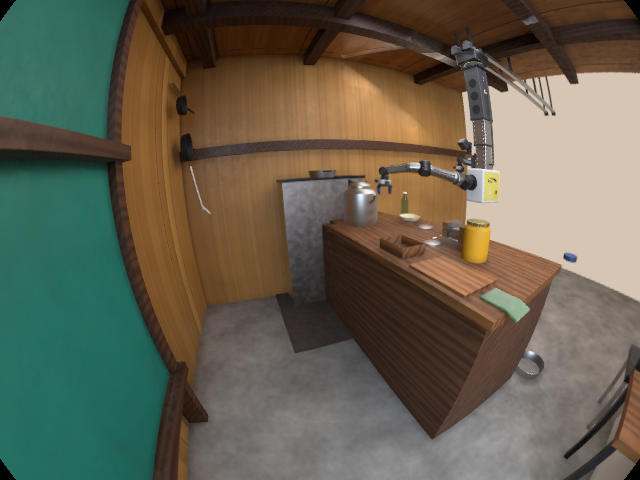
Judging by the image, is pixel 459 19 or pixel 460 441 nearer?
pixel 460 441

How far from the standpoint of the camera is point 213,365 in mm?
1476

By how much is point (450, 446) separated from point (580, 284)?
317.6cm

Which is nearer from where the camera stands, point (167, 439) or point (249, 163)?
point (167, 439)

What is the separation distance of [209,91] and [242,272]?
6.295 feet

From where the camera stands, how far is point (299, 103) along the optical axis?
2.114 m

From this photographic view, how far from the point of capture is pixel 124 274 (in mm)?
675

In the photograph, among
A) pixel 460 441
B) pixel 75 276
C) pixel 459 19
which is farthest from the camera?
pixel 459 19

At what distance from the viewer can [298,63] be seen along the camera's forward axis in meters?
1.981

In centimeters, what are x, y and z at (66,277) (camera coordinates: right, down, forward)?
(-66.3, 9.8, 34.3)

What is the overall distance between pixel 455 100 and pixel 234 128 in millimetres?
3149

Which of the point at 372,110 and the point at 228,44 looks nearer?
the point at 228,44

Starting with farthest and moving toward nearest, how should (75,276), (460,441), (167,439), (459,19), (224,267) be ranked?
(224,267) > (459,19) > (460,441) > (167,439) > (75,276)

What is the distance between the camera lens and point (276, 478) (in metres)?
0.689

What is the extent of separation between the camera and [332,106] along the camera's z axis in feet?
7.293

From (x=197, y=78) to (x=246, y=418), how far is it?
286.2 cm

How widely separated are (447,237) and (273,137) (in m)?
1.809

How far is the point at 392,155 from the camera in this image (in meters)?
2.584

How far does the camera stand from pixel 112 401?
37.3cm

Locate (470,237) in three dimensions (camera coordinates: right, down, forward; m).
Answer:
(0.725, -0.012, 0.965)

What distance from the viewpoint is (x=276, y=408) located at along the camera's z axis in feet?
3.754

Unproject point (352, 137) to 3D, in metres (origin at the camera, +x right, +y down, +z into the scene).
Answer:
(0.357, -1.125, 2.381)

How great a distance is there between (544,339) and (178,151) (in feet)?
12.314
